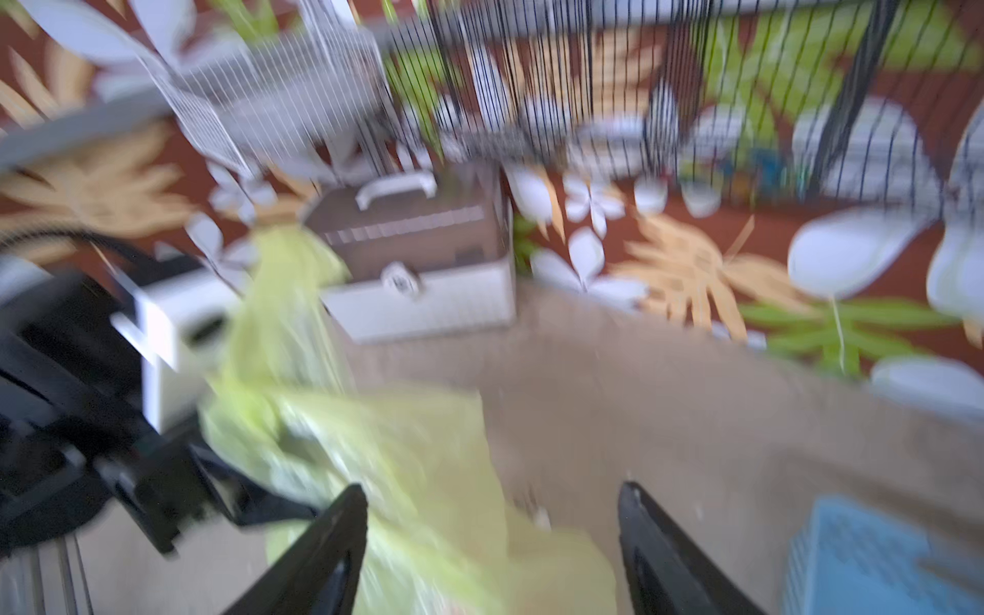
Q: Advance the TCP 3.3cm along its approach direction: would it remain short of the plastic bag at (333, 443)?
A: yes
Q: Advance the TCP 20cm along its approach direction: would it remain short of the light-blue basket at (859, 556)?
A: no
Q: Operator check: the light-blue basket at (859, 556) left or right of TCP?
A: right
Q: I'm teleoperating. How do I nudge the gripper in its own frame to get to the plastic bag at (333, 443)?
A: 3.0in left / 1.6in down / 2.2in forward
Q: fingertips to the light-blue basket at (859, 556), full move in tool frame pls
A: 12.2in right / 8.6in down / 4.4in forward
